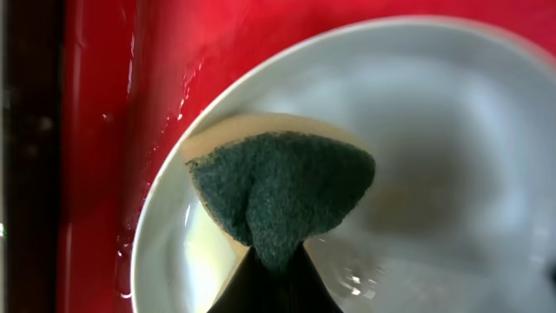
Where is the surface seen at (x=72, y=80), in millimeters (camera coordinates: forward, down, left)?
(82, -23, 61)

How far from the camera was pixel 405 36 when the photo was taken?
94 mm

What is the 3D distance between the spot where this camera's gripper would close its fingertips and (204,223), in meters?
0.03

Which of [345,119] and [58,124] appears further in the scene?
[345,119]

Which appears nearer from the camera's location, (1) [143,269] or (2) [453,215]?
(1) [143,269]

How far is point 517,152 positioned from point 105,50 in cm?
15.7

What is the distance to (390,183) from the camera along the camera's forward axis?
114mm

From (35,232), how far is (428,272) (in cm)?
15.1

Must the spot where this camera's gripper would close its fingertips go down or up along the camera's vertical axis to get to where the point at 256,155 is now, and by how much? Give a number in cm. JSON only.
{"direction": "up", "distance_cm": 3.4}

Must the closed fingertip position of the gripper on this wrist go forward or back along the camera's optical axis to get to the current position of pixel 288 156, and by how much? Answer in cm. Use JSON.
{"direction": "back", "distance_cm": 1.8}

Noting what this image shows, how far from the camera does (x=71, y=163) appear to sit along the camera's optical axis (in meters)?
0.09

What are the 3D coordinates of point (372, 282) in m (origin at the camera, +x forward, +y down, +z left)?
(0.126, 0.056, -0.042)

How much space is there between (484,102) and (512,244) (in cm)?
7.0

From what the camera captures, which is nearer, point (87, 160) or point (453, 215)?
point (87, 160)

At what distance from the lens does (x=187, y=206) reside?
105 mm

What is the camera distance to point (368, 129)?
107 millimetres

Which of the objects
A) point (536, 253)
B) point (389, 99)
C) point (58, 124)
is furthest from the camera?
point (536, 253)

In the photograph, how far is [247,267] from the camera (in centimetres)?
7.4

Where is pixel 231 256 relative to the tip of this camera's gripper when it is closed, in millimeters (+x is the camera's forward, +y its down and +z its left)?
(15, 5, 18)

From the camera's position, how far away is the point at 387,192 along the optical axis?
115 mm

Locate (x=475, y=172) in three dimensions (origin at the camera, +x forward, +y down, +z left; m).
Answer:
(0.117, 0.006, -0.082)

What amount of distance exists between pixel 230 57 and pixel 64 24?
48mm

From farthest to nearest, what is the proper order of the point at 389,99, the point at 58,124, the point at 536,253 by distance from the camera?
the point at 536,253, the point at 389,99, the point at 58,124

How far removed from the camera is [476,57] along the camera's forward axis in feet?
0.33

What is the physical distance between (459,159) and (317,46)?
0.07m

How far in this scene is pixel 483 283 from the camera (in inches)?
5.21
